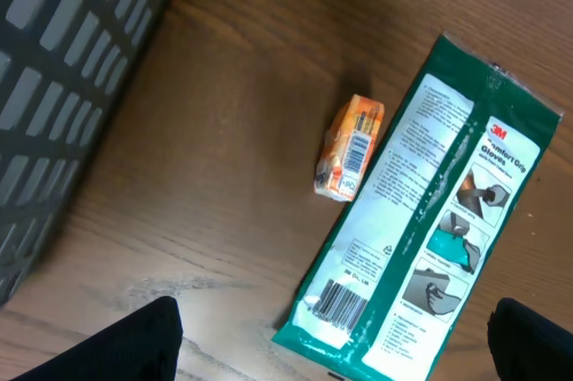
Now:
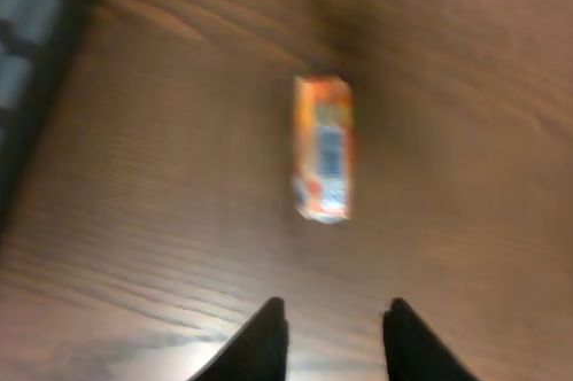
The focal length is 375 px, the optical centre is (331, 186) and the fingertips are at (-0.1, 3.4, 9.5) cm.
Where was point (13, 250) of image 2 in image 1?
[90, 203]
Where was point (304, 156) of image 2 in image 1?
[337, 148]
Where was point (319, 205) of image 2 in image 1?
[336, 186]
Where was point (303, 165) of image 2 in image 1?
[334, 154]
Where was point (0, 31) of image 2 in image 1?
[117, 33]
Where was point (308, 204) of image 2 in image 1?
[328, 183]
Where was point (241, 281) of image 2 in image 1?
[266, 243]
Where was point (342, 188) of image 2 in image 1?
[355, 179]
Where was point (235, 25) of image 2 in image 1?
[279, 40]
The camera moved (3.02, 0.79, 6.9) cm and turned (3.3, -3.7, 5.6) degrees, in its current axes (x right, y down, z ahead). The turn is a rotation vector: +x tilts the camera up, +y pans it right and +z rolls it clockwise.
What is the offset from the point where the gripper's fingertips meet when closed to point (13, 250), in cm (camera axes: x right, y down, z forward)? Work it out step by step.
Match in image 1: (90, 203)
Lens distortion: small
Corrected for the turn = (90, 203) rotated by (-3.3, 3.7, -5.6) degrees = (125, 245)
Parallax in x = 125 − 13 = 112 px
Pixels from centre = 125 − 331 = -206 px
Depth = (focal length × move right − pixels from centre × move ahead) / parallax = (375 × 3.02 − (-206) × 6.9) / 112 = (1132.5 − (-1421.4)) / 112 = 2553.9 / 112 = 22.8 cm
Right of the camera ≈ -19.7 cm
Down from the camera ≈ 4.0 cm
Offset = (right, down, depth) − fingertips = (-19.7, 4.0, 22.8) − (-0.1, 3.4, 9.5) = (-19.6, 0.6, 13.3) cm
If I closed now, would that point be between the fingertips? no
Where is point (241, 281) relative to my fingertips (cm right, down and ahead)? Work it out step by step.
Match in image 1: (266, 243)
Lens distortion: small
Corrected for the turn = (266, 243) rotated by (-3.3, 3.7, -5.6) degrees = (297, 270)
Parallax in x = 297 − 241 = 56 px
Pixels from centre = 297 − 331 = -34 px
Depth = (focal length × move right − pixels from centre × move ahead) / parallax = (375 × 3.02 − (-34) × 6.9) / 56 = (1132.5 − (-234.6)) / 56 = 1367.1 / 56 = 24.4 cm
Right of the camera = (x − centre x) × depth / focal length = (241 − 331) × 24.4 / 375 = -5.9 cm
Down from the camera = (y − centre y) × depth / focal length = (281 − 186) × 24.4 / 375 = 6.2 cm
Offset = (right, down, depth) − fingertips = (-5.9, 6.2, 24.4) − (-0.1, 3.4, 9.5) = (-5.8, 2.8, 14.9) cm
If I closed now, would that point be between the fingertips? no
